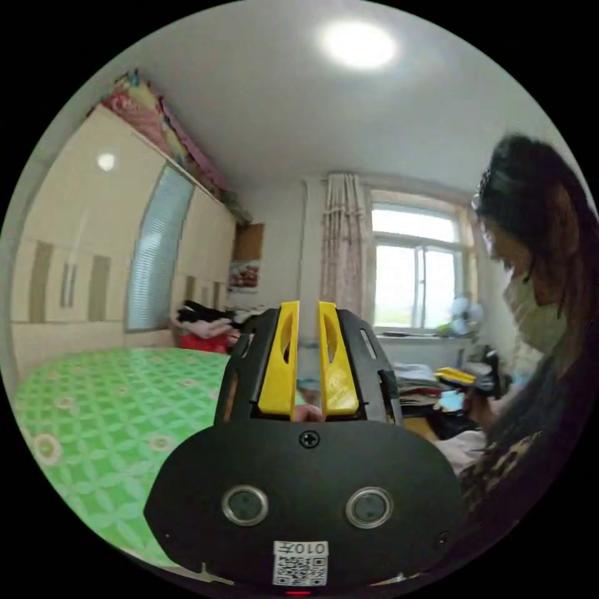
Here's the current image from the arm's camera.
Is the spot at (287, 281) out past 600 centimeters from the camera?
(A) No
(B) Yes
A

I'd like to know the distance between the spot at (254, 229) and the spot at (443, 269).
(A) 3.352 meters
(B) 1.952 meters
A

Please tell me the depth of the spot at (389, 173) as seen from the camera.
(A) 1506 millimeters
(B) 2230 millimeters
B

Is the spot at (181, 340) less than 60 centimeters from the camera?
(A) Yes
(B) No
B

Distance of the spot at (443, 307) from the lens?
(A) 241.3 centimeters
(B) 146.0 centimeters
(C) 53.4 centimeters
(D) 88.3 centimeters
A

